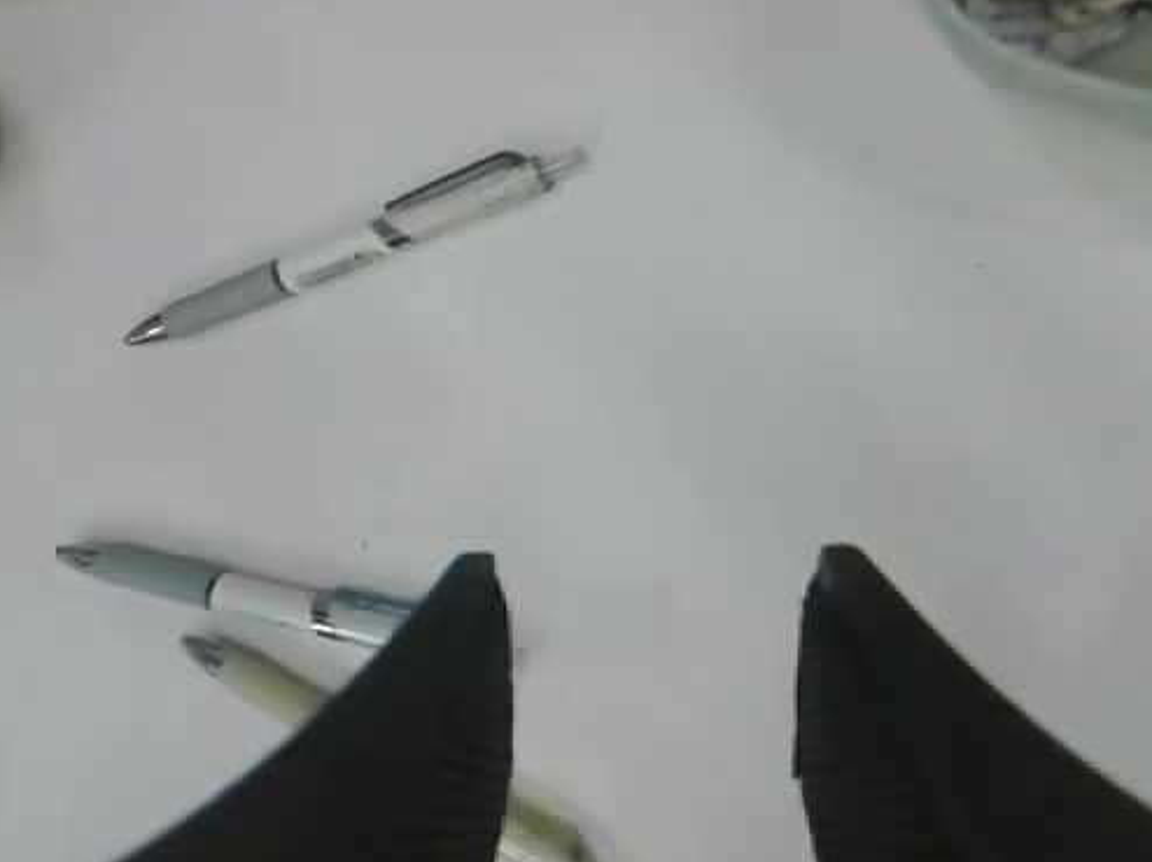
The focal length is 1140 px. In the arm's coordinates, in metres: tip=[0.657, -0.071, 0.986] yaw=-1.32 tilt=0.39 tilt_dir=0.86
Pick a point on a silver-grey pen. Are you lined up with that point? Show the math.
Silver-grey pen: at (509, 178)
Spot straight below the gripper: (799, 359)
Gap right in the picture: about -0.080 m
Gap up in the picture: about 0.049 m
Picture right, in the arm's axes = (cos(yaw), sin(yaw)) = (cos(-1.32), sin(-1.32)) = (0.248, -0.969)
Picture up, in the arm's axes = (-sin(yaw), cos(yaw)) = (0.969, 0.248)
Move = gap right * picture right + gap up * picture up = -0.080 * (0.248, -0.969) + 0.049 * (0.969, 0.248) = (0.028, 0.090) m
Target = tip + move = (0.657, -0.071) + (0.028, 0.090) = (0.685, 0.019) m
Length of the move = sqrt(0.028^2 + 0.090^2) = 0.094 m
Lined up (within 0.02 m)? 0.094 >= 0.02, so no
